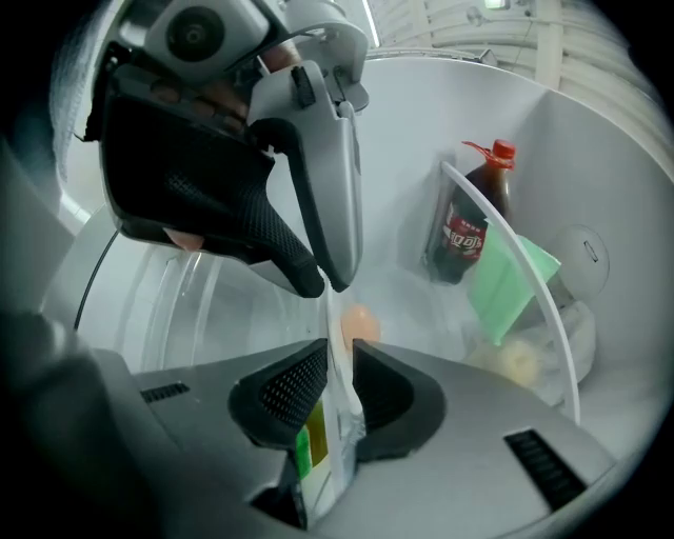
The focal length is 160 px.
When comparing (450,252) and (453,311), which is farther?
(453,311)

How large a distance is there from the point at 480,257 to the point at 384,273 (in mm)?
264

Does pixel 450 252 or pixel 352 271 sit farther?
pixel 450 252

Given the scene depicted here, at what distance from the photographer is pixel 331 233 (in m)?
0.07

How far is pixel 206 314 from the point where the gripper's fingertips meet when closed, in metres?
0.18

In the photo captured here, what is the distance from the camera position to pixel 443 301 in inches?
13.51

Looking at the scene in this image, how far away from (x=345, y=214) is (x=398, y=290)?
36.7cm

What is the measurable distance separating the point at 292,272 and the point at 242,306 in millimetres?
454

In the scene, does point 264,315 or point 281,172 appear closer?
point 281,172

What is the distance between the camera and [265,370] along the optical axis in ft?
0.17

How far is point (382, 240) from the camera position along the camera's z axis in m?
0.34

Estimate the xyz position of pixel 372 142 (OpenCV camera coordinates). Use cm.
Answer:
(4.4, -15.8, 17.2)

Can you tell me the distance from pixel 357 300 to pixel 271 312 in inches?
10.23

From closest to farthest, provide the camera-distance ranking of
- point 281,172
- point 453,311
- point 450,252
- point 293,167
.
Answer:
point 293,167 < point 281,172 < point 450,252 < point 453,311

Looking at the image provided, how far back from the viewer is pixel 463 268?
26.4cm

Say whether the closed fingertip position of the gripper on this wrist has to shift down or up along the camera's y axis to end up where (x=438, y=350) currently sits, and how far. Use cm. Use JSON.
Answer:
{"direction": "down", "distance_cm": 13.1}

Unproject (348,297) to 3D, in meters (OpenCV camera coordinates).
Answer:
(0.027, 0.083, 0.424)

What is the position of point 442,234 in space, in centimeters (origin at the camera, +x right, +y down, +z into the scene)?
(19.7, -6.1, 26.7)

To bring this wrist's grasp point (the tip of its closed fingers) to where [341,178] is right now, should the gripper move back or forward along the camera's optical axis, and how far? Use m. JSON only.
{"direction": "back", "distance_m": 0.042}

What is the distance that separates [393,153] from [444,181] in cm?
9.7

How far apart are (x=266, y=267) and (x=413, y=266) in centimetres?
40.2

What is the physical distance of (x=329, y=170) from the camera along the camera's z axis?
0.06 m

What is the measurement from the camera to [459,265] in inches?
10.39

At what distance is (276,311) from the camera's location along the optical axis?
1.477ft

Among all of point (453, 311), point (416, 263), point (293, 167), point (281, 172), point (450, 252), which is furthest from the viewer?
point (416, 263)

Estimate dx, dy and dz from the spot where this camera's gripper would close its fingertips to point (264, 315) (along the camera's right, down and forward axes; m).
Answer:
(-0.215, 0.095, 0.343)

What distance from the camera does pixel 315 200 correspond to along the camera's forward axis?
70 mm
